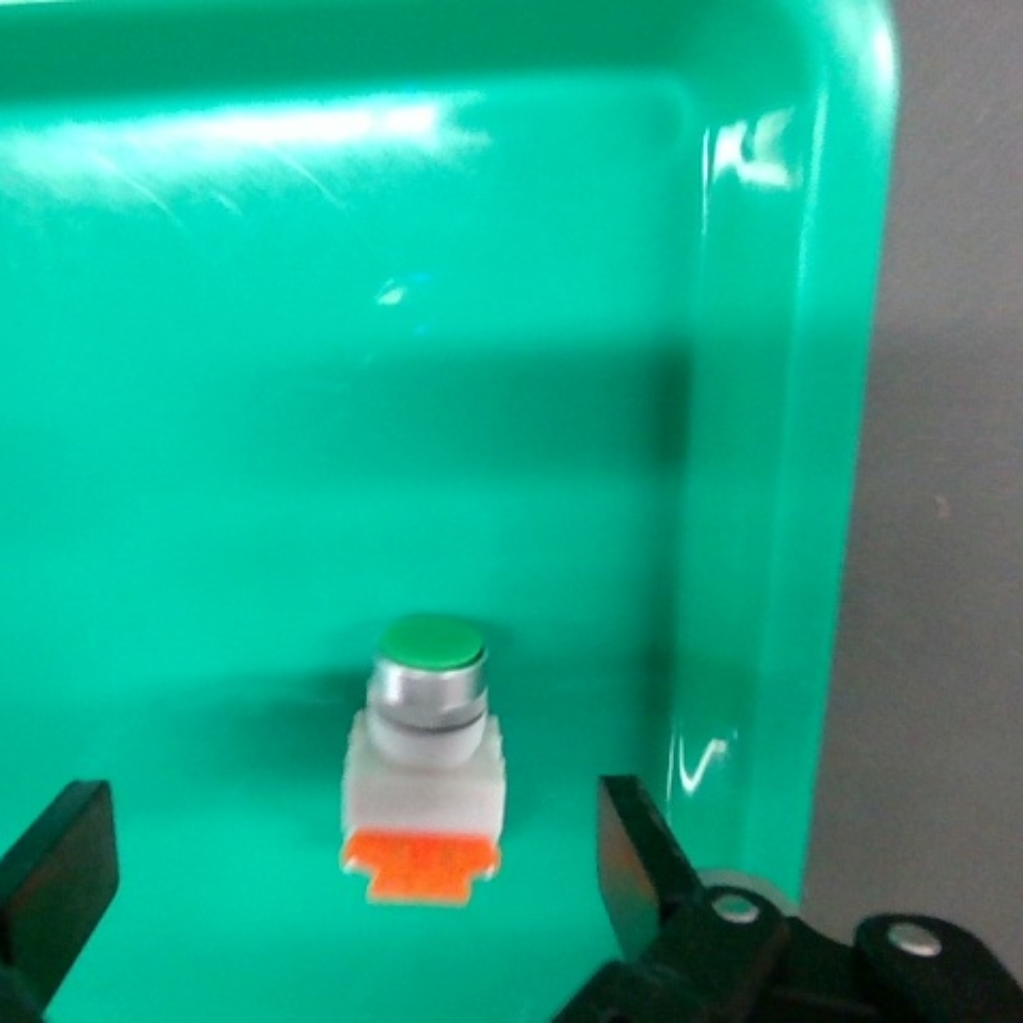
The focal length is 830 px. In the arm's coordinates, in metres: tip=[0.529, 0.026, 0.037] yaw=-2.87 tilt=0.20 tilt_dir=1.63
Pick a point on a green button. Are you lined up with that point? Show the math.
Green button: at (420, 640)
Spot straight below the gripper: (369, 767)
Error right in the image: about 0.011 m
Error up in the image: about 0.025 m
Image right, in the arm's axes = (cos(yaw), sin(yaw)) = (cos(-2.87), sin(-2.87)) = (-0.963, -0.268)
Image up, in the arm's axes = (-sin(yaw), cos(yaw)) = (0.268, -0.963)
Move = error right * image right + error up * image up = 0.011 * (-0.963, -0.268) + 0.025 * (0.268, -0.963) = (-0.004, -0.027) m
Goal = tip + move = (0.529, 0.026) + (-0.004, -0.027) = (0.525, -0.001) m
Length of the move = sqrt((-0.004)^2 + (-0.027)^2) = 0.027 m
Lined up (within 0.02 m)? 0.027 >= 0.02, so no
